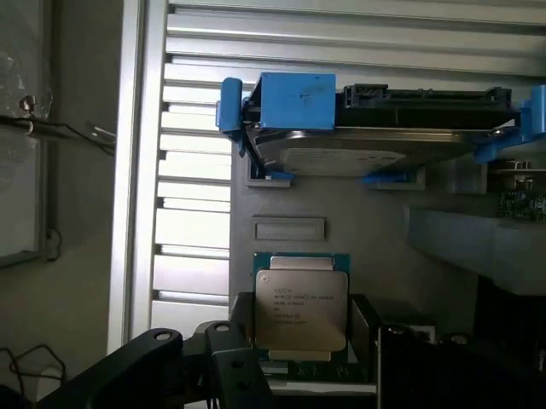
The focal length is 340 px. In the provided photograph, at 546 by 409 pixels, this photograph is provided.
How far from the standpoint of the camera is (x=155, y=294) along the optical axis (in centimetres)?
28.9

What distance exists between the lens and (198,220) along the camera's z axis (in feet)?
0.929

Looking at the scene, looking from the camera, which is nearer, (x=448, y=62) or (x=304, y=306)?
(x=304, y=306)

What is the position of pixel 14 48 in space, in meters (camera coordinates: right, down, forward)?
(-0.742, -0.462, 0.955)

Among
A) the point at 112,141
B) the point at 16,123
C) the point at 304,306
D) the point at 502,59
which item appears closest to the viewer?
the point at 304,306

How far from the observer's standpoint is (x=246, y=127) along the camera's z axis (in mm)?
128

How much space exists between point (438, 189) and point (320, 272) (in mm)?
174

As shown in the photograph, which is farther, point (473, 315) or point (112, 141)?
point (112, 141)

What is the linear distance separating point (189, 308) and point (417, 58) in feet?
0.924

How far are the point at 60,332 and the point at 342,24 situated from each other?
1.316 metres

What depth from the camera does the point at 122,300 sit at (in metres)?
0.286

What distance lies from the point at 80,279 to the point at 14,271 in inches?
9.25

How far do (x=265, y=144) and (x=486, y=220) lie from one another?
0.111 metres

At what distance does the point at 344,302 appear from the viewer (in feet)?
0.459

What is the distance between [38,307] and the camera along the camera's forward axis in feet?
3.761

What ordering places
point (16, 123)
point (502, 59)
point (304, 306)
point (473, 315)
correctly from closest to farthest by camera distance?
point (304, 306), point (473, 315), point (502, 59), point (16, 123)

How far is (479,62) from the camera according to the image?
27.0 cm

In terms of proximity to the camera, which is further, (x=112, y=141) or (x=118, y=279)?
(x=112, y=141)

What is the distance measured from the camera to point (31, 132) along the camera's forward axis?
0.467 m

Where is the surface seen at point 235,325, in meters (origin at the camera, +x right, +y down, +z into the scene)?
(-0.012, 0.038, 0.109)

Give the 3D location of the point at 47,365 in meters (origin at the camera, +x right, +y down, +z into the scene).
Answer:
(-0.787, 0.552, 1.161)

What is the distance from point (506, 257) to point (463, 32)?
216mm

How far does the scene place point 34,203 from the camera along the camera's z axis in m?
1.039
